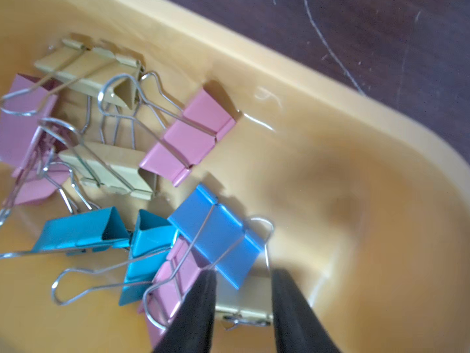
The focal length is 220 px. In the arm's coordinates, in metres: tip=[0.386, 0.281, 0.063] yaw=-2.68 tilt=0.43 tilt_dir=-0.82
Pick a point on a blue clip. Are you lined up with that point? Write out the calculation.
Blue clip: pixel (216, 236)
Where the gripper would land: (242, 249)
Error right in the picture ~ -0.015 m
Error up in the picture ~ 0.008 m
Picture right, in the arm's axes = (cos(yaw), sin(yaw)) = (cos(-2.68), sin(-2.68)) = (-0.895, -0.445)
Picture up, in the arm's axes = (-sin(yaw), cos(yaw)) = (0.445, -0.895)
Move = error right * picture right + error up * picture up = -0.015 * (-0.895, -0.445) + 0.008 * (0.445, -0.895) = (0.017, 0.000) m
Goal = tip + move = (0.386, 0.281) + (0.017, 0.000) = (0.403, 0.281) m
Length of the move = sqrt(0.017**2 + 0.000**2) = 0.017 m
Lined up (within 0.02 m)? 0.017 < 0.02, so yes
